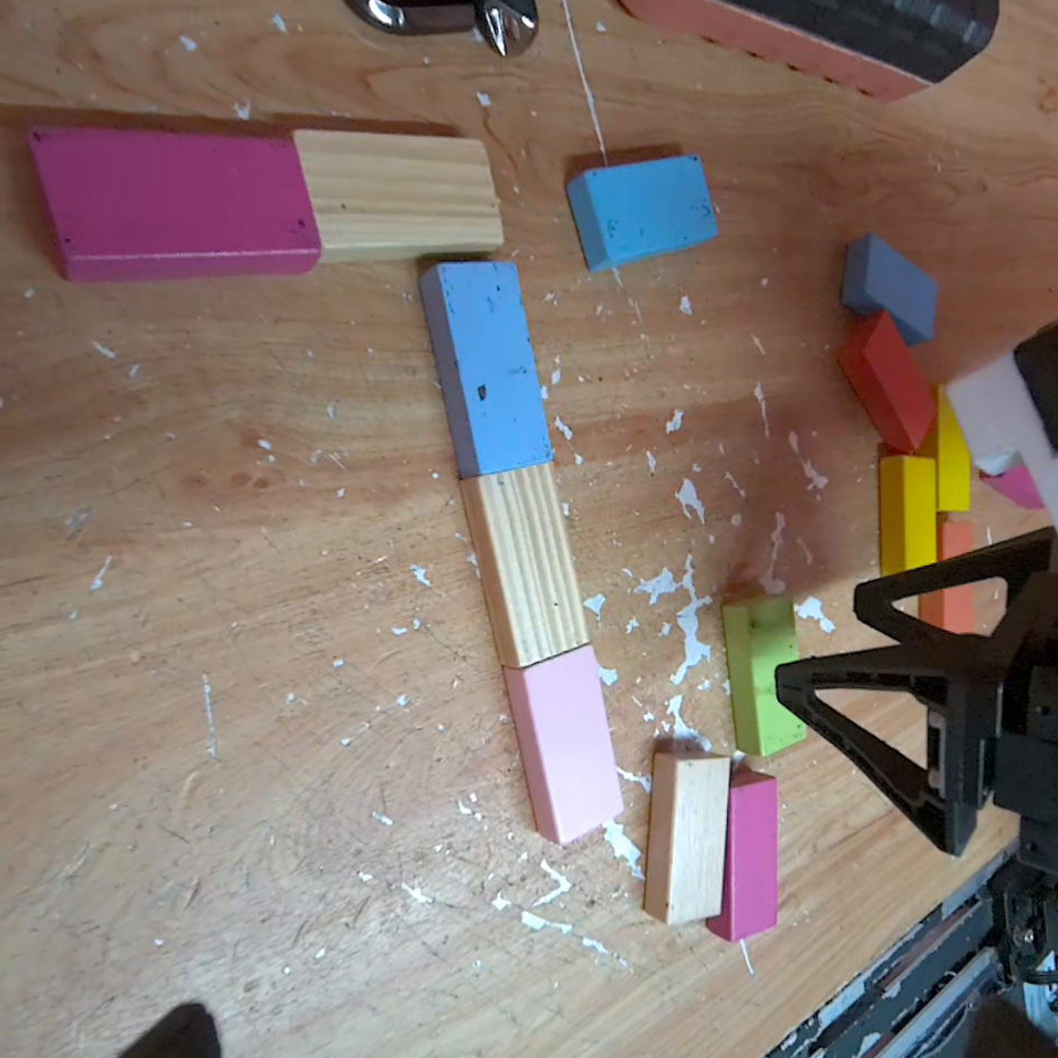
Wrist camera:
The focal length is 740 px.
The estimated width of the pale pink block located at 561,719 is 3.2 cm.
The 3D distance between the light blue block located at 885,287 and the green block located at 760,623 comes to 17.0 cm.
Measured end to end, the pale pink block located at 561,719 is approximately 5.9 cm.
